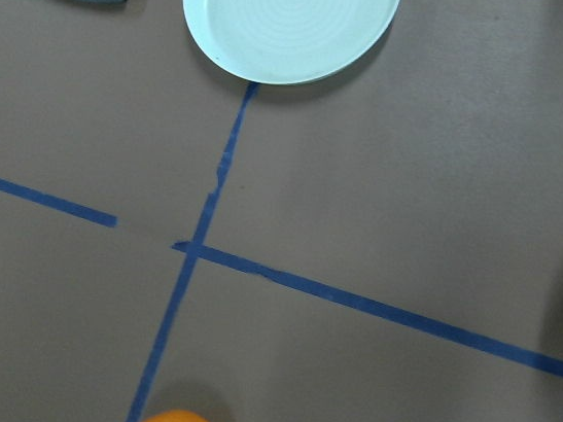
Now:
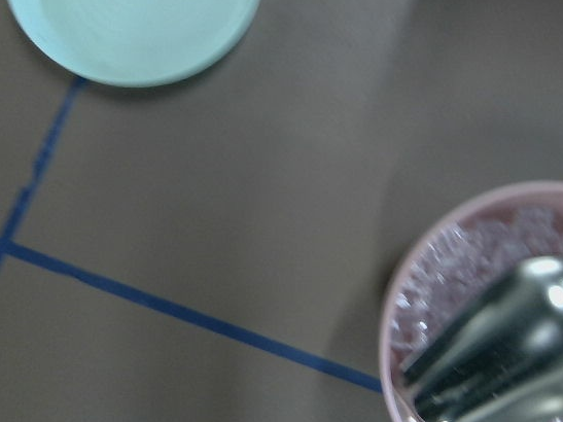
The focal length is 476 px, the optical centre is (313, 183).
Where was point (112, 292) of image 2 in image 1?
[297, 285]
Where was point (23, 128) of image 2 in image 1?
[205, 141]
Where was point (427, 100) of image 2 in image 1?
out of view
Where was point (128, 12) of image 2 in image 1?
[286, 28]
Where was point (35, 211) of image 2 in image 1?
[220, 213]
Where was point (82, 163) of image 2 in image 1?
[259, 164]
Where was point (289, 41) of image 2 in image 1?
[437, 26]
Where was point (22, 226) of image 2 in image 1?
[210, 229]
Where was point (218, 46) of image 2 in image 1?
[372, 39]
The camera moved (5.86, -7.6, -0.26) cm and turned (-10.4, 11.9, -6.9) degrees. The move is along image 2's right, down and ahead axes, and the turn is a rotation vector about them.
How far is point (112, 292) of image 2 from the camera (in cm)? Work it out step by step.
Same point in image 1: (297, 285)
Lens distortion: small
With the camera's turn undone = (297, 285) rotated by (10.4, -11.9, 6.9) degrees = (190, 190)
Shift in y = 190 - 292 = -102 px
Pixels from centre = 190 - 183 = 7 px
Depth = (focal length * move down - pixels from centre * move ahead) / shift = (476 * (-7.6) - 7 * (-0.26)) / (-102) = (-3617.6 - (-1.82)) / (-102) = -3615.78 / (-102) = 35.4 cm
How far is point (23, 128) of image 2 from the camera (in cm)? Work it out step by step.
Same point in image 1: (205, 141)
Lens distortion: small
With the camera's turn undone = (205, 141) rotated by (10.4, -11.9, 6.9) degrees = (100, 24)
Shift in y = 24 - 128 = -104 px
Pixels from centre = 24 - 183 = -159 px
Depth = (focal length * move down - pixels from centre * move ahead) / shift = (476 * (-7.6) - (-159) * (-0.26)) / (-104) = (-3617.6 - 41.34) / (-104) = -3658.94 / (-104) = 35.2 cm
